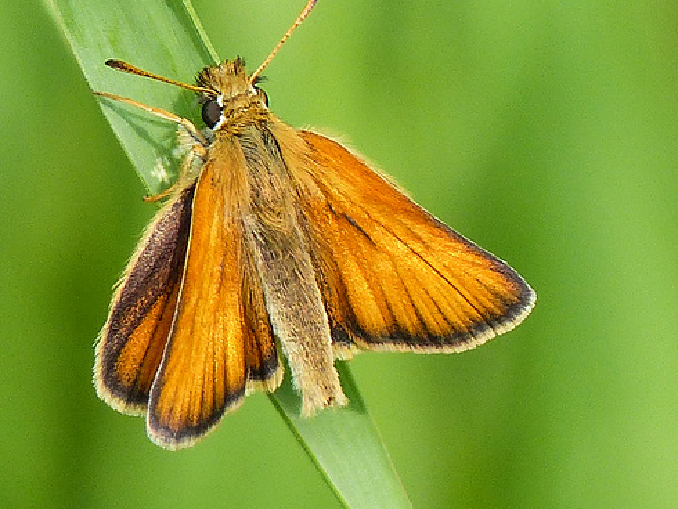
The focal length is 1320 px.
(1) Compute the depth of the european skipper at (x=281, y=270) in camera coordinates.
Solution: Approx. 7 cm
